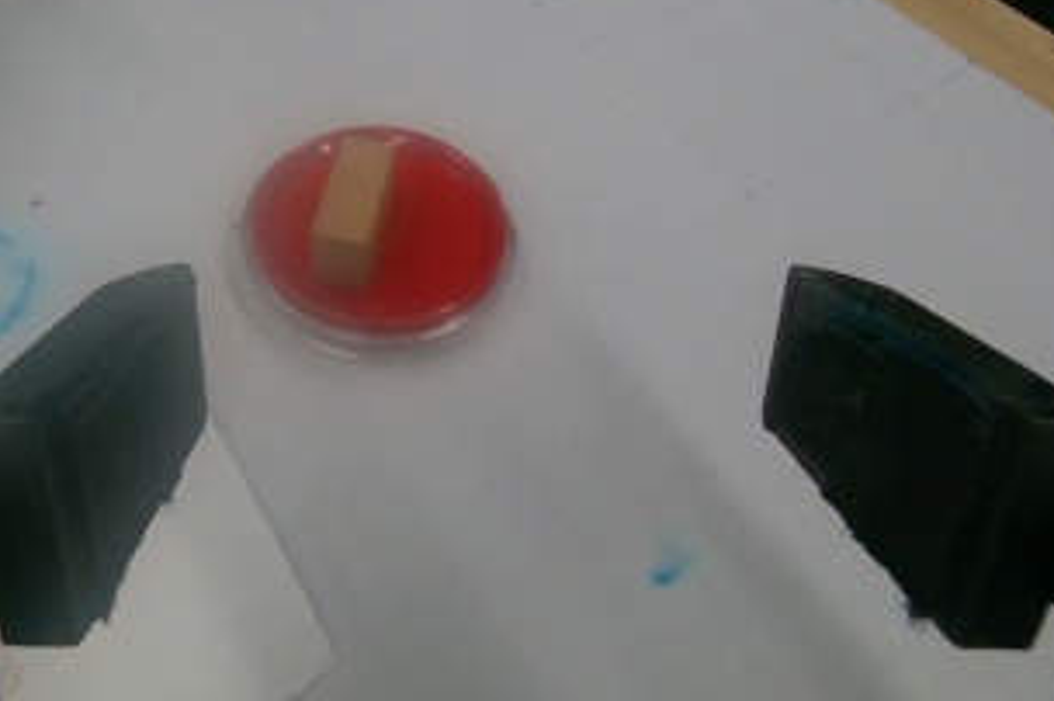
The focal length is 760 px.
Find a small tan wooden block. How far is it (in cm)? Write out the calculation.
Location: (348, 227)
Edge pixels: (335, 284), (366, 141)
Size in the image = √((366 - 335)² + (284 - 141)²) = 146 px
True size ≈ 3.9 cm
Distance = focal length × true size / size in the image = 760 × 3.9 / 146 = 20.3 cm
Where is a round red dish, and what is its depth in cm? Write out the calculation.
Location: (448, 227)
Edge pixels: (244, 232), (511, 232)
Size in the image = 511 - 244 = 267 px
True size ≈ 7.8 cm
Distance = focal length × true size / size in the image = 760 × 7.8 / 267 = 22.2 cm
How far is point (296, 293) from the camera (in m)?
0.20
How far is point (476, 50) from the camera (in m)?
0.29
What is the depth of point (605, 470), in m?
0.20
